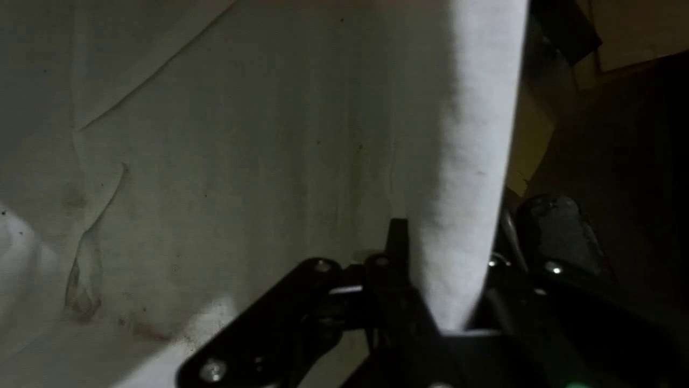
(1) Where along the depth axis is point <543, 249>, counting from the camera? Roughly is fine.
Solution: Its depth is about 43 centimeters.
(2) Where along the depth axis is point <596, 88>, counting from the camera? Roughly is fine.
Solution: Its depth is about 98 centimeters.
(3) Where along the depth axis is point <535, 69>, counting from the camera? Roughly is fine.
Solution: Its depth is about 100 centimeters.
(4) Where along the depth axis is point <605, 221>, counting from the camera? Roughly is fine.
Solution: Its depth is about 104 centimeters.
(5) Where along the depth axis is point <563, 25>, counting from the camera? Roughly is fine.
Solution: Its depth is about 85 centimeters.
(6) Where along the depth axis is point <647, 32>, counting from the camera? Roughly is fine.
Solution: Its depth is about 90 centimeters.
